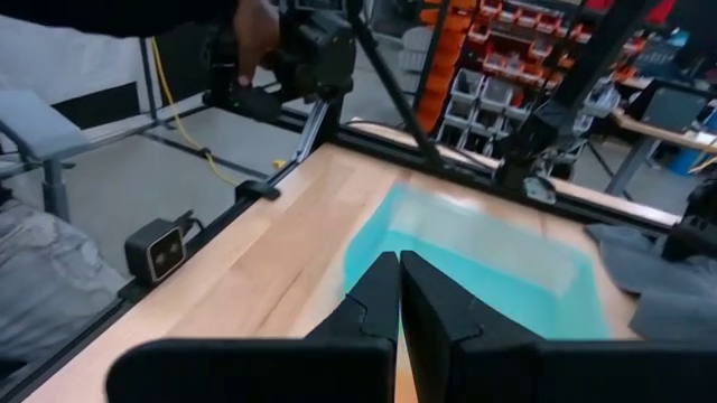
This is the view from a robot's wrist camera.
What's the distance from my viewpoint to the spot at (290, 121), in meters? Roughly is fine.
Looks like 0.72 meters.
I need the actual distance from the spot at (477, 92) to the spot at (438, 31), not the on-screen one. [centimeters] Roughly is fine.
approx 55 centimeters
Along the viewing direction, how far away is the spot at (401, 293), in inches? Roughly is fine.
3 inches from the camera.
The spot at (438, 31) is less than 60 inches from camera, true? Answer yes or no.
No.
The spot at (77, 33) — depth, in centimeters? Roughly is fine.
I'd estimate 165 centimeters.
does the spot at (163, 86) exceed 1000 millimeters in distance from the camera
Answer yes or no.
Yes.
